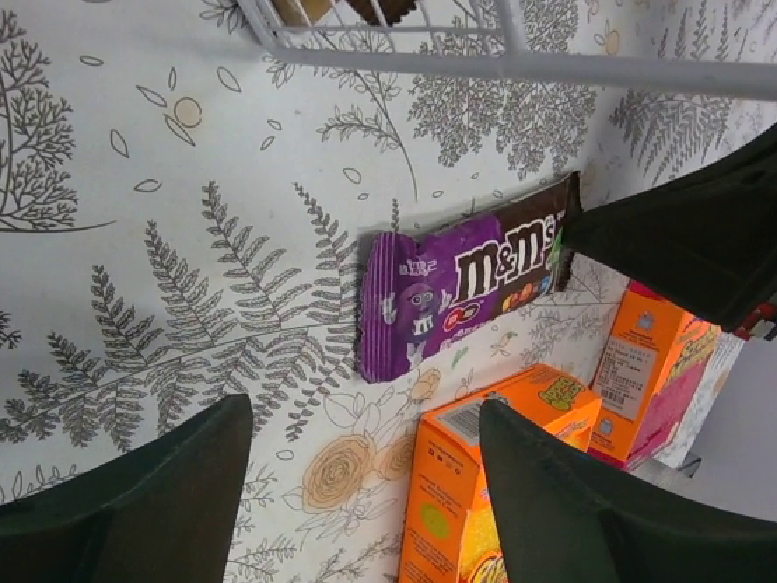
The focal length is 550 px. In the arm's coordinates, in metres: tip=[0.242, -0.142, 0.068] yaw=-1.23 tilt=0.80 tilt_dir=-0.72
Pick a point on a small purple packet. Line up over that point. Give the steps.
Small purple packet: pixel (430, 290)
Going straight down, the gripper lands at: (257, 335)
Error right in the picture: about 0.064 m
Error up in the picture: about 0.004 m
Picture right, in the arm's axes = (cos(yaw), sin(yaw)) = (cos(-1.23), sin(-1.23)) = (0.334, -0.942)
Picture up, in the arm's axes = (-sin(yaw), cos(yaw)) = (0.942, 0.334)
Move = error right * picture right + error up * picture up = 0.064 * (0.334, -0.942) + 0.004 * (0.942, 0.334) = (0.025, -0.059) m
New position = tip + move = (0.242, -0.142) + (0.025, -0.059) = (0.267, -0.201) m
Length of the move = sqrt(0.025^2 + (-0.059)^2) = 0.064 m
Lined up before the move (within 0.02 m)? 0.064 >= 0.02, so no
